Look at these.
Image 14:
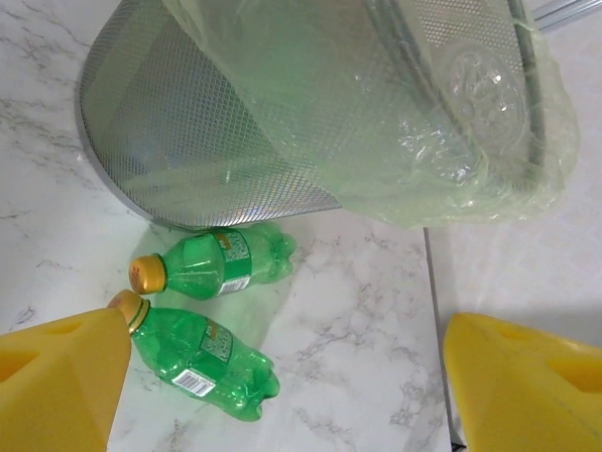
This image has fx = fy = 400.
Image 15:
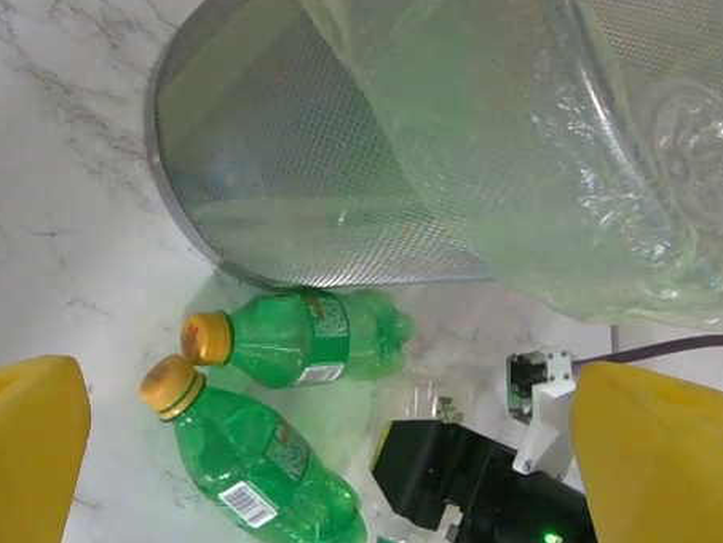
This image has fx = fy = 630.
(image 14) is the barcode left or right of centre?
left

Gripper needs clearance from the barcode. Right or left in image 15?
right

